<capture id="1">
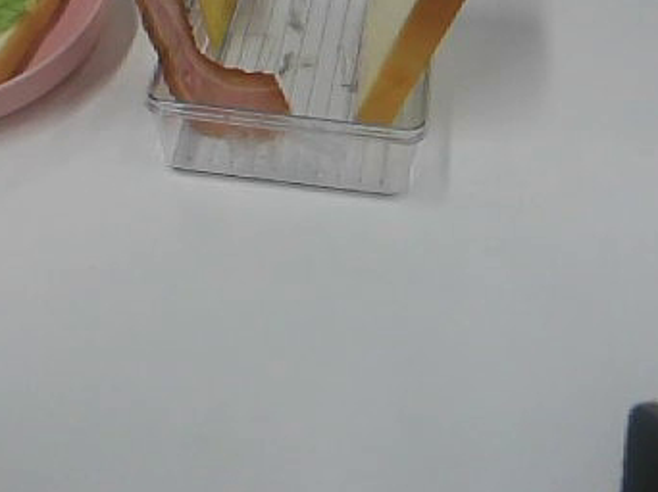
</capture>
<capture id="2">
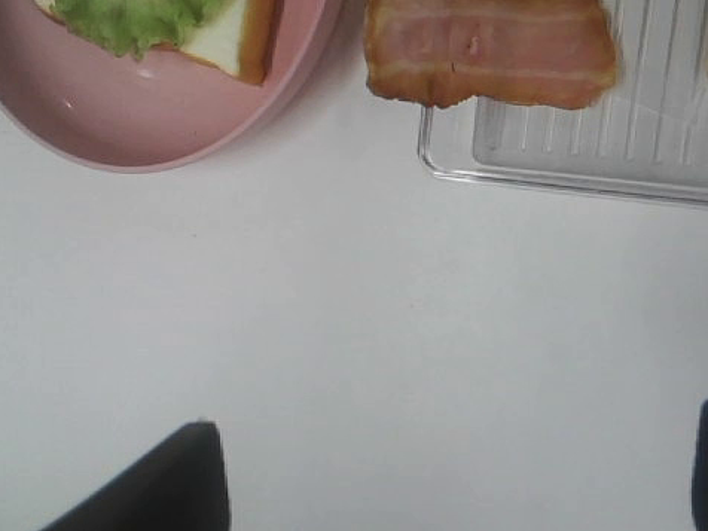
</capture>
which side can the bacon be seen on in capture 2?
right
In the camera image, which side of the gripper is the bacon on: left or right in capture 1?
left
